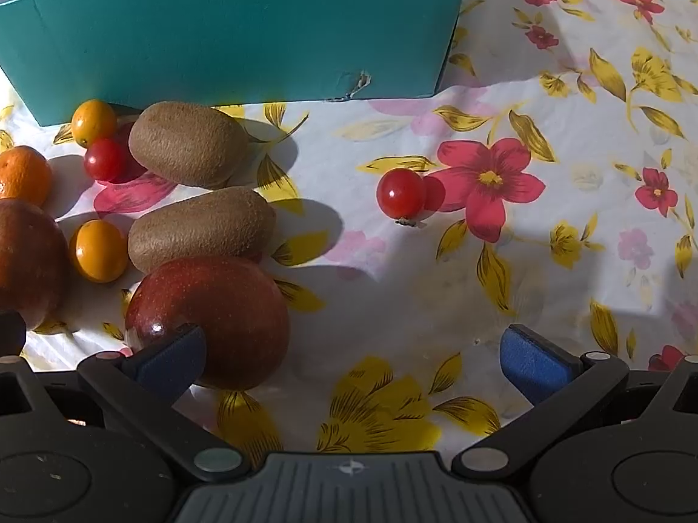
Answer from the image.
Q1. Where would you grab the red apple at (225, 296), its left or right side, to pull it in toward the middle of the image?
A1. right

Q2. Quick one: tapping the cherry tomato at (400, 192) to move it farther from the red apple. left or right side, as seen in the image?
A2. left

